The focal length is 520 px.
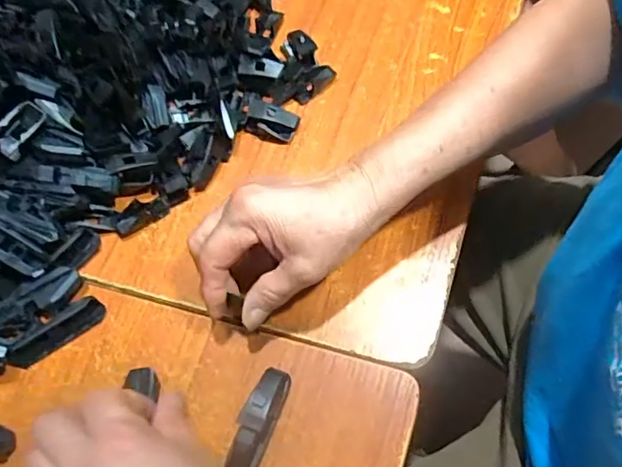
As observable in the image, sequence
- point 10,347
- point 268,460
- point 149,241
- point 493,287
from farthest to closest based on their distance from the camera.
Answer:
point 493,287, point 149,241, point 10,347, point 268,460

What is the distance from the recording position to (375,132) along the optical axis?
0.448m

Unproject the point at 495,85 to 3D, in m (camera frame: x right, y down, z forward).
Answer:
(0.120, -0.094, 0.333)

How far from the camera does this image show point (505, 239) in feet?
1.659

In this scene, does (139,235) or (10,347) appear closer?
(10,347)

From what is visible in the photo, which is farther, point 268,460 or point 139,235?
point 139,235

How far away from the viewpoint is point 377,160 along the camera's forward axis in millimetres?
333

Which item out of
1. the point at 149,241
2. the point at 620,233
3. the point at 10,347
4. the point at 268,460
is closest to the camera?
the point at 620,233

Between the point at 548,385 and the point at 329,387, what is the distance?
0.501 ft

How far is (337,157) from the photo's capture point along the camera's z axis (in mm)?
439

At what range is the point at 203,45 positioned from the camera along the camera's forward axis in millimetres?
479

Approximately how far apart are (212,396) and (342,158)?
8.40 inches

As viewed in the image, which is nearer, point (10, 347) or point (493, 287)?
point (10, 347)

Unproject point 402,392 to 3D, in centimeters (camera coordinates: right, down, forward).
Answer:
(6.4, 11.1, 34.8)

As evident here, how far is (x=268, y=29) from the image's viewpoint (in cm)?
50.8

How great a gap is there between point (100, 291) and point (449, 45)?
1.181ft

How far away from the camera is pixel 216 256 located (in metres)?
0.331

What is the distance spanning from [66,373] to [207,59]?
0.913 ft

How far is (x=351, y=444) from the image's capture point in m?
0.341

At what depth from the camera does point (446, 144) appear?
332mm

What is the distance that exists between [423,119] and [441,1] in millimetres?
223

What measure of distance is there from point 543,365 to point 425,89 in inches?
9.94

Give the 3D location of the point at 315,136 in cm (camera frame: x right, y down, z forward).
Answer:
(0.7, -7.9, 45.1)
